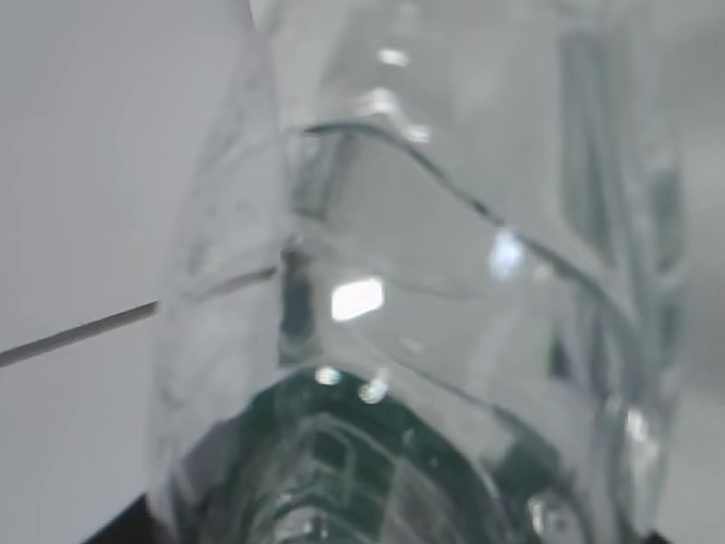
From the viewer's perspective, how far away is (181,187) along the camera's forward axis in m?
0.410

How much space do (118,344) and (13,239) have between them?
0.078 m

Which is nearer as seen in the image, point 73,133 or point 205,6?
point 73,133

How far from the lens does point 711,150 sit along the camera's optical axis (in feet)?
0.753

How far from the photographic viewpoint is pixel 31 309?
36.7 centimetres

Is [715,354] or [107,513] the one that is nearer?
[715,354]

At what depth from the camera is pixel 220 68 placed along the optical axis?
1.385 ft

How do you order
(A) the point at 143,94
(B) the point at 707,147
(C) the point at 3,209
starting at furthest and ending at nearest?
(A) the point at 143,94, (C) the point at 3,209, (B) the point at 707,147

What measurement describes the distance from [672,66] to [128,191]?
0.286m

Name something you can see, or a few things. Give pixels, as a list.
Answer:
- Yibao mineral water [411,380]

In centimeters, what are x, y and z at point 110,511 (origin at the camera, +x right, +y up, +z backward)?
(-14.4, -13.7, -39.9)

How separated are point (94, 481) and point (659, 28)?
35.7cm

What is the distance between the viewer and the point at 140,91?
0.396 metres

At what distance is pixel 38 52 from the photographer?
36.6 cm

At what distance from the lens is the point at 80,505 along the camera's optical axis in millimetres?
390

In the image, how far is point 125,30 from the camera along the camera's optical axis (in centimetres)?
39.0

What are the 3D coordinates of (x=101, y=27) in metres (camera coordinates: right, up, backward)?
(-0.143, 0.134, -0.383)

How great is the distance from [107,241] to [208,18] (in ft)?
0.482
